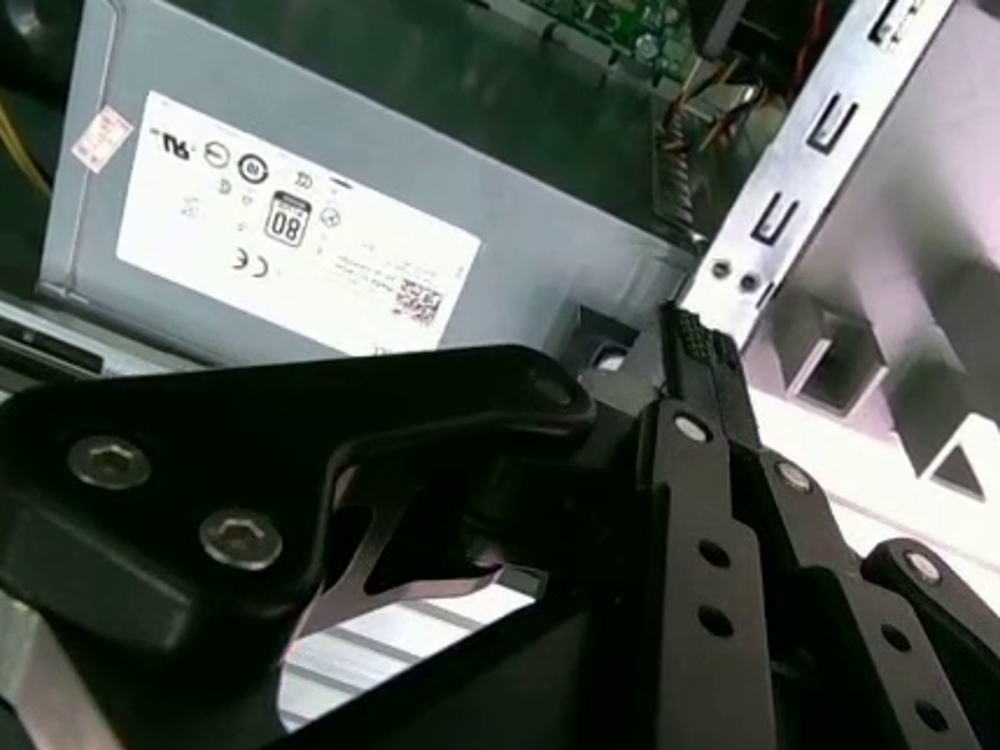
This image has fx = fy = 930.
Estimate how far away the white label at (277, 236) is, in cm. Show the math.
Actual size ≈ 7.8 cm
Edge pixels: (133, 174), (451, 312)
Size in pixels = √((451 - 133)² + (312 - 174)²) = 347 px
Depth = focal length × actual size / size in pixels = 930 × 7.8 / 347 = 20.9 cm
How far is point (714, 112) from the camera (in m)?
0.30
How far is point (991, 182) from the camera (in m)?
0.35
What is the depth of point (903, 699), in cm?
8.4
